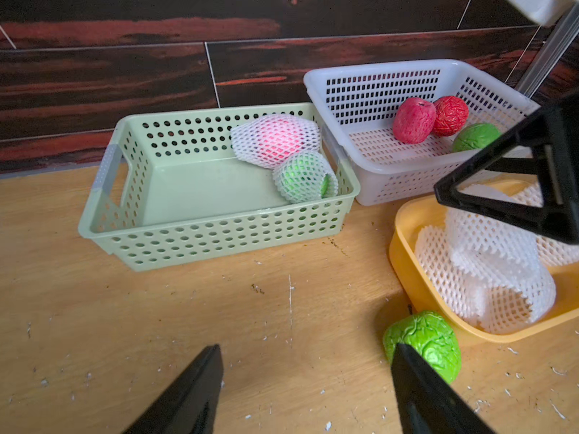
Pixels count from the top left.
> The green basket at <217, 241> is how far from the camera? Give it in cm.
Around 28.8 centimetres
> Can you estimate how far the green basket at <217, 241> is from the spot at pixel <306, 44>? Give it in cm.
Around 32.2 centimetres
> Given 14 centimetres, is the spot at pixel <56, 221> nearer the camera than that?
No
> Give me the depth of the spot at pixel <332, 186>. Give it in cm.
Around 29.7 centimetres
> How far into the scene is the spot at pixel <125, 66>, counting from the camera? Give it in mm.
Around 358 millimetres
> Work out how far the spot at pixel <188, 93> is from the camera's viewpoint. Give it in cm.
Around 40.2 centimetres
